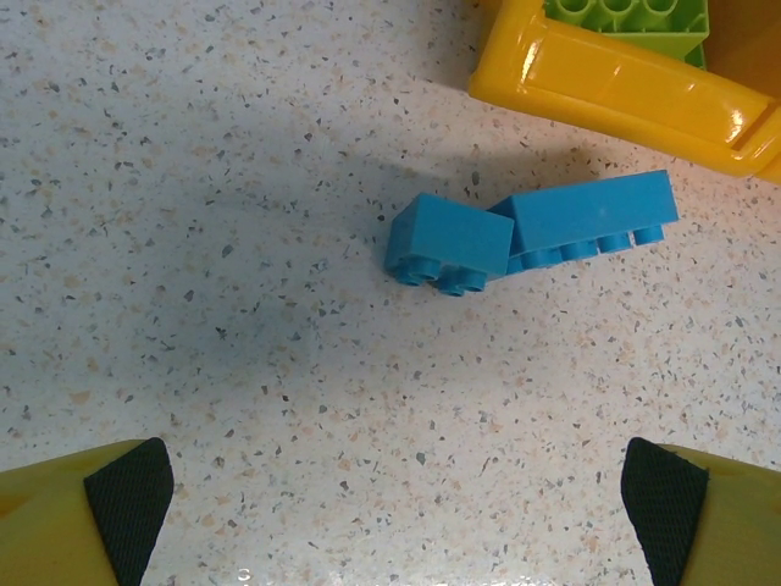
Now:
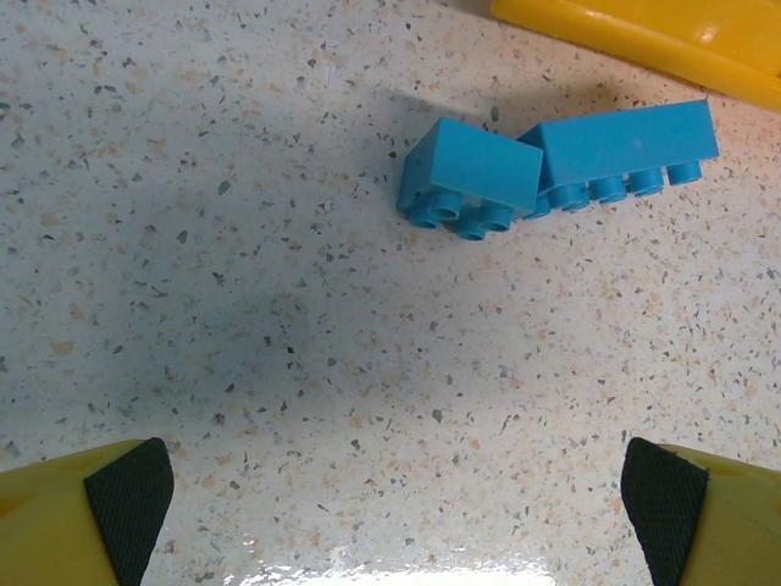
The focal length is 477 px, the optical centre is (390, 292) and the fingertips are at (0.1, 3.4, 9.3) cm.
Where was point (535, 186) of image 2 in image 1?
[506, 253]
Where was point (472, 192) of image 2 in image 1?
[449, 260]
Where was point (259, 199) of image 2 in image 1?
[258, 261]
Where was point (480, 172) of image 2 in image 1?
[456, 242]
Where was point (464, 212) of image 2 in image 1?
[444, 274]
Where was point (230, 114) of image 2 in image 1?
[233, 184]
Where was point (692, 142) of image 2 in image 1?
[653, 208]
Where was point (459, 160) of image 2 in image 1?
[437, 232]
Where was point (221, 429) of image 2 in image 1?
[221, 471]
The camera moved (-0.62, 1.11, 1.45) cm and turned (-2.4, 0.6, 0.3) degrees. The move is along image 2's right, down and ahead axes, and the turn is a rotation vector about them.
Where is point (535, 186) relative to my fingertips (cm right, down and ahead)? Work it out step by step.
In image 1: (506, 253)
Lens distortion: small
Corrected for the turn = (506, 253) rotated by (2.4, -0.6, -0.3) degrees = (501, 232)
Disparity in y = 232 − 186 = 46 px
Pixels from centre = 232 − 292 = -60 px
Depth = (focal length × move down − pixels from centre × move ahead) / disparity = (477 × 1.11 − (-60) × 1.45) / 46 = (529.47 − (-87)) / 46 = 616.47 / 46 = 13.4 cm
Right of the camera = (x − centre x) × depth / focal length = (535 − 390) × 13.4 / 477 = 4.1 cm
Down from the camera = (y − centre y) × depth / focal length = (186 − 292) × 13.4 / 477 = -3.0 cm
From the fingertips = (right, down, depth) − fingertips = (4.1, -3.0, 13.4) − (0.1, 3.4, 9.3) = (4.0, -6.4, 4.1) cm
Between the fingers? no
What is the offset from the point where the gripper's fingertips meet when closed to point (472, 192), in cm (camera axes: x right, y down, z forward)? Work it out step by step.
In image 1: (449, 260)
Lens distortion: small
Corrected for the turn = (449, 260) rotated by (2.4, -0.6, -0.3) degrees = (444, 240)
Disparity in y = 240 − 192 = 48 px
Pixels from centre = 240 − 292 = -52 px
Depth = (focal length × move down − pixels from centre × move ahead) / disparity = (477 × 1.11 − (-52) × 1.45) / 48 = (529.47 − (-75.4)) / 48 = 604.87 / 48 = 12.6 cm
Right of the camera = (x − centre x) × depth / focal length = (472 − 390) × 12.6 / 477 = 2.2 cm
Down from the camera = (y − centre y) × depth / focal length = (192 − 292) × 12.6 / 477 = -2.6 cm
From the fingertips = (right, down, depth) − fingertips = (2.2, -2.6, 12.6) − (0.1, 3.4, 9.3) = (2.1, -6.0, 3.3) cm
Between the fingers? no
